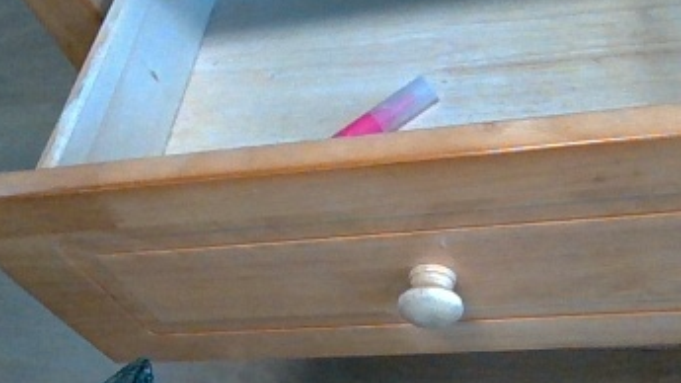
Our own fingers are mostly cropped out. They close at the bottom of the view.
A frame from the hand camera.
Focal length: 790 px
measured fingertip distance to the shared drawer at 656,255:
20.3 centimeters
